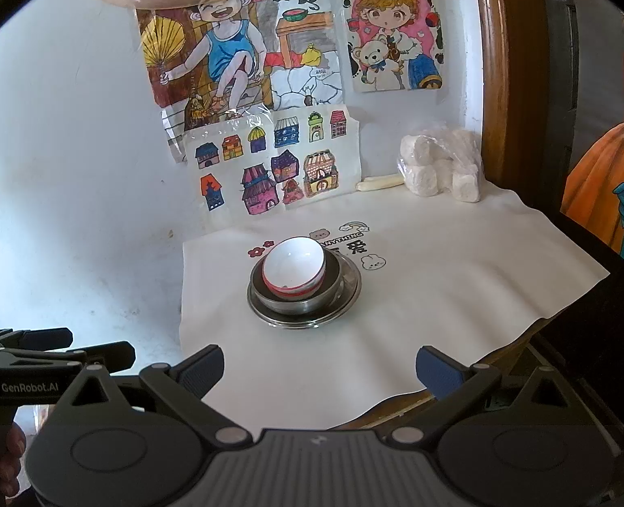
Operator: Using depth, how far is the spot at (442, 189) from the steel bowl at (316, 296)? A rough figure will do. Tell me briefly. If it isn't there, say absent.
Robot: 459 millimetres or so.
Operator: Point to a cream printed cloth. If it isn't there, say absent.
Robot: (457, 285)
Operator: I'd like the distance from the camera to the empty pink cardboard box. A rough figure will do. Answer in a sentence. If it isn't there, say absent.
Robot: absent
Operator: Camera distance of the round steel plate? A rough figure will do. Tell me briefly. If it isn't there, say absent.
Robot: Approximately 394 millimetres.
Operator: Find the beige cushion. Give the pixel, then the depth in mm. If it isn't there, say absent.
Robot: absent
